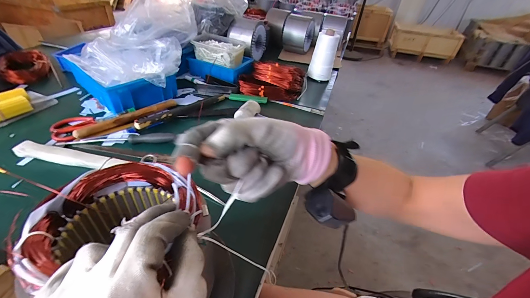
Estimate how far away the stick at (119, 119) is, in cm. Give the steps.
Edges: (73, 135), (176, 103)
Actual size: about 27.6 cm
Apparent size = sqrt((176 - 73)^2 + (135 - 103)^2) = 108 px
Focal length: about 240 px
Depth = focal length * actual size / apparent size = 240 * 27.6 / 108 = 61.3 cm
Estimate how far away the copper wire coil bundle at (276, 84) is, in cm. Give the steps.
Edges: (241, 75), (305, 87)
Actual size: about 21.5 cm
Apparent size = sqrt((305 - 241)^2 + (87 - 75)^2) = 65 px
Depth = focal length * actual size / apparent size = 240 * 21.5 / 65 = 79.4 cm
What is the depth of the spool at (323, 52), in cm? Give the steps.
Edges: (331, 29), (316, 80)
Actual size: about 20.9 cm
Apparent size = sqrt((331 - 316)^2 + (80 - 29)^2) = 53 px
Depth = focal length * actual size / apparent size = 240 * 20.9 / 53 = 94.6 cm
